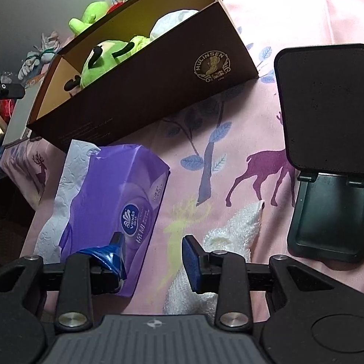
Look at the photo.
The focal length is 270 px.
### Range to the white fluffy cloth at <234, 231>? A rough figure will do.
9 inches

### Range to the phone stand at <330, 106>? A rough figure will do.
6 inches

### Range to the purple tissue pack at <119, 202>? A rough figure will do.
10 inches

